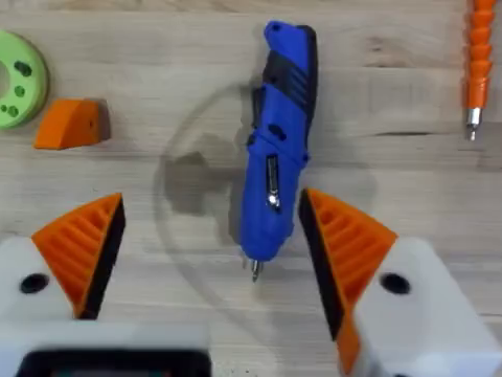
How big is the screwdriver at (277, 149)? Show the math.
Physical size ~ 20.1 cm
Opposite edges: (263, 262), (293, 25)
Apparent size = sqrt((293 - 263)**2 + (262 - 25)**2) = 239 px
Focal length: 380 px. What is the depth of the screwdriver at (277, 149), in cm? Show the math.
Distance from the camera = focal length * physical size / apparent size = 380 * 20.1 / 239 = 32.0 cm
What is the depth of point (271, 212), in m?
0.324
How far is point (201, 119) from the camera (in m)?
0.359
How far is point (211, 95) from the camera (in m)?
0.355
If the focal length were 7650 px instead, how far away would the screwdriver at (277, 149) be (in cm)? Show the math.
Distance from the camera = focal length * physical size / apparent size = 7650 * 20.1 / 239 = 643.4 cm
